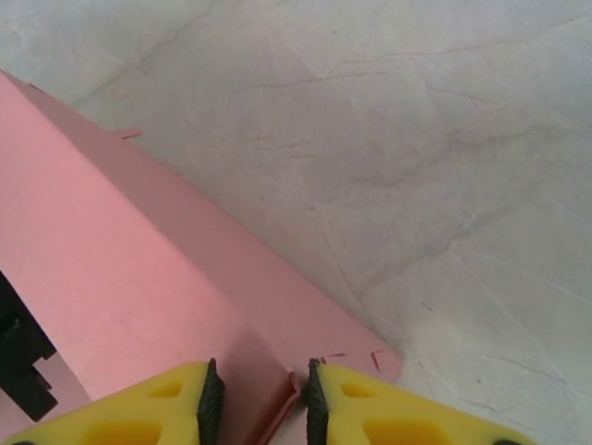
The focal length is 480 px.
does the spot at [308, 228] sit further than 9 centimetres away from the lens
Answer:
Yep.
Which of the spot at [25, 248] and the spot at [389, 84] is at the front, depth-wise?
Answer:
The spot at [25, 248].
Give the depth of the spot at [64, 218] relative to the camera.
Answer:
12.0 centimetres.
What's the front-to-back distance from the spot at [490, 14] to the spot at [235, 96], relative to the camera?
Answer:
3.7 centimetres.
